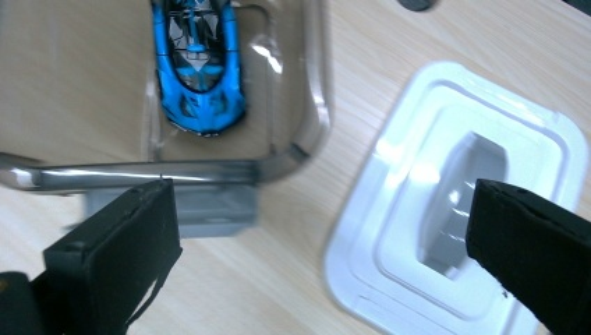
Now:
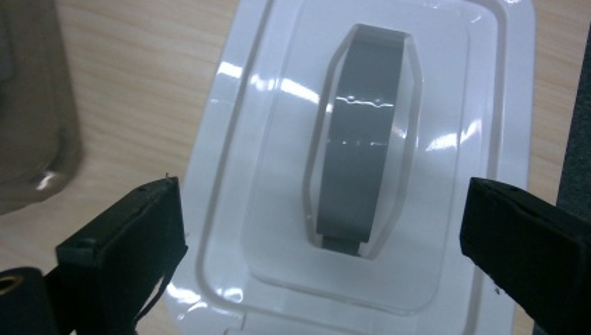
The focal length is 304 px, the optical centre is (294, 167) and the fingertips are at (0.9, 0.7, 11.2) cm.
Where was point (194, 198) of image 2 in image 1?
[353, 212]
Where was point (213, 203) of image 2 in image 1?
[364, 218]
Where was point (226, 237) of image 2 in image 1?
[365, 240]
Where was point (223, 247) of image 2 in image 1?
[363, 246]
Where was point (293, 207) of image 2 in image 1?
[410, 235]
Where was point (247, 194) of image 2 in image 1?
[384, 219]
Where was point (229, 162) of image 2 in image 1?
[378, 197]
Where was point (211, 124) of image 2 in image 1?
[371, 170]
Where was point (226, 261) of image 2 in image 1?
[362, 255]
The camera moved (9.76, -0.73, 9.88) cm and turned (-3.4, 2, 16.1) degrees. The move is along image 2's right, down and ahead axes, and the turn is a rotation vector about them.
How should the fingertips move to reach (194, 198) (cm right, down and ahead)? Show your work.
Same point in image 1: (353, 212)
Lens distortion: small
Without the rotation = (353, 212) rotated by (3.4, -2, -16.1) degrees = (349, 177)
Shift in x = 349 - 194 = 155 px
Pixels from centre = 349 - 294 = 55 px
Depth = (focal length * move right - pixels from centre * move ahead) / shift = (304 * 9.76 - 55 * 9.88) / 155 = (2967.04 - 543.4) / 155 = 2423.64 / 155 = 15.6 cm
Right of the camera = (x - centre x) * depth / focal length = (194 - 294) * 15.6 / 304 = -5.1 cm
Down from the camera = (y - centre y) * depth / focal length = (198 - 167) * 15.6 / 304 = 1.6 cm
From the fingertips = (right, down, depth) - fingertips = (-5.1, 1.6, 15.6) - (0.9, 0.7, 11.2) = (-6.0, 0.9, 4.4) cm
Would the fingertips close on that exact spot? no
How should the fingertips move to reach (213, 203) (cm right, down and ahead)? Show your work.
Same point in image 1: (364, 218)
Lens distortion: small
Without the rotation = (364, 218) rotated by (3.4, -2, -16.1) degrees = (361, 180)
Shift in x = 361 - 213 = 148 px
Pixels from centre = 361 - 294 = 67 px
Depth = (focal length * move right - pixels from centre * move ahead) / shift = (304 * 9.76 - 67 * 9.88) / 148 = (2967.04 - 661.96) / 148 = 2305.08 / 148 = 15.6 cm
Right of the camera = (x - centre x) * depth / focal length = (213 - 294) * 15.6 / 304 = -4.2 cm
Down from the camera = (y - centre y) * depth / focal length = (203 - 167) * 15.6 / 304 = 1.8 cm
From the fingertips = (right, down, depth) - fingertips = (-4.2, 1.8, 15.6) - (0.9, 0.7, 11.2) = (-5.1, 1.1, 4.4) cm
Would the fingertips close on that exact spot? no
